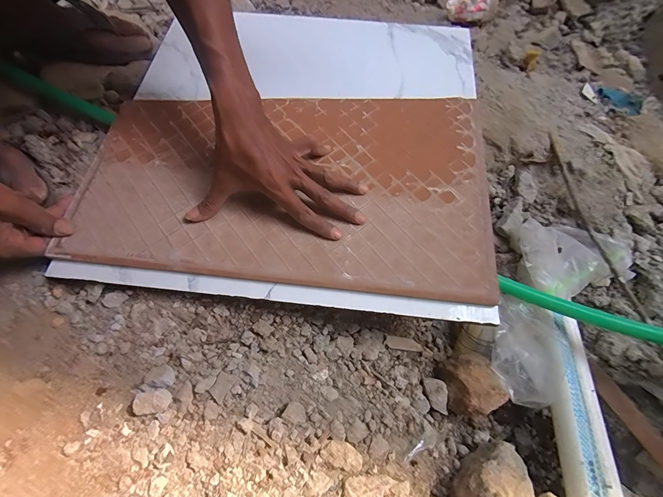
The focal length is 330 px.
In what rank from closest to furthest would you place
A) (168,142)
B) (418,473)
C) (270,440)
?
(270,440) → (418,473) → (168,142)

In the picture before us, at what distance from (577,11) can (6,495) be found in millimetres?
1208

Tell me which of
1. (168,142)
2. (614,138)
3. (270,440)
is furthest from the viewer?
(614,138)

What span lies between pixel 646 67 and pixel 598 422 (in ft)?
2.35

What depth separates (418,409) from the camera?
383 millimetres

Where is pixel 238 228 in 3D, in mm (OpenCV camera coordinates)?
(-107, -23, 377)

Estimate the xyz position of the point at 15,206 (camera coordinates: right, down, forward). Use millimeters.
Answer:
(-323, -43, 333)

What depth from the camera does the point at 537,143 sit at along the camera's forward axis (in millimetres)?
529

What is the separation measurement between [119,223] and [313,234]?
0.22m

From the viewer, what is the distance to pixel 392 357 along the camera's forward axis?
15.79 inches

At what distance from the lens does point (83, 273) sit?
0.36 m

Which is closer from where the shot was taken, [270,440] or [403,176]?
[270,440]

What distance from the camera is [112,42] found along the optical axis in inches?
20.09

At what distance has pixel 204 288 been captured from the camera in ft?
1.16

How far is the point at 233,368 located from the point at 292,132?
305mm

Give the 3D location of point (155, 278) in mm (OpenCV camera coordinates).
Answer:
(-194, 33, 360)

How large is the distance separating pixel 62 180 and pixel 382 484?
0.54 metres

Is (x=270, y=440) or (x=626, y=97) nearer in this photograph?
(x=270, y=440)

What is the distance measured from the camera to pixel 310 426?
34.4 cm

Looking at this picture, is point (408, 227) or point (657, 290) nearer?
point (408, 227)

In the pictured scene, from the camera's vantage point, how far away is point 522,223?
0.47 metres

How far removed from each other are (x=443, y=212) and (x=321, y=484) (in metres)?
0.32

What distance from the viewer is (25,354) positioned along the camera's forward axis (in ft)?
1.11
